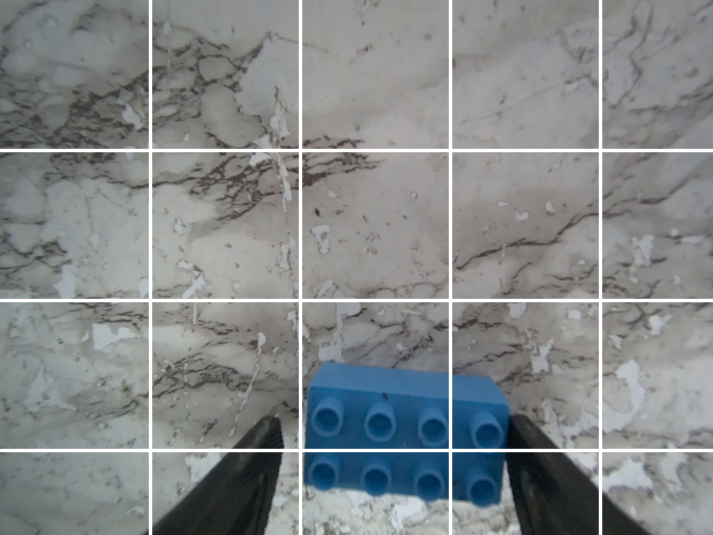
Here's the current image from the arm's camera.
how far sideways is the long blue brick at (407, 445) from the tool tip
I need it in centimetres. 0.6 centimeters right
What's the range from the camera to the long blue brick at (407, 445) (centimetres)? 9.2 centimeters
